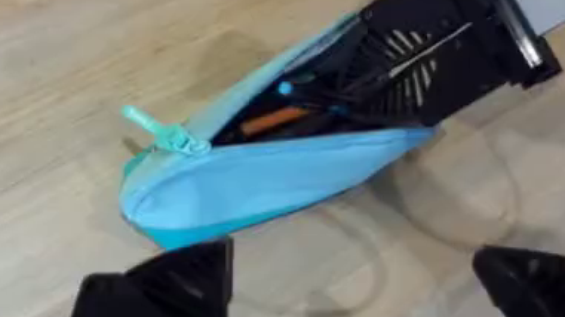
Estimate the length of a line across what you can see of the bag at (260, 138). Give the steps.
Physical size ~ 19.3 cm
Edge pixels: (121, 196), (391, 85)
Size in the image = sqrt((391 - 121)**2 + (196 - 85)**2) = 292 px
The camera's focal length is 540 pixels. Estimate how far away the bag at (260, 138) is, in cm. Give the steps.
Distance = focal length * physical size / size in the image = 540 * 19.3 / 292 = 35.7 cm
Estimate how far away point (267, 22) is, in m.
0.47
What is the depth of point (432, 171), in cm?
46.7
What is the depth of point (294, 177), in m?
0.37
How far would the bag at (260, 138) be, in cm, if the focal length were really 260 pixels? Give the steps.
Distance = focal length * physical size / size in the image = 260 * 19.3 / 292 = 17.2 cm
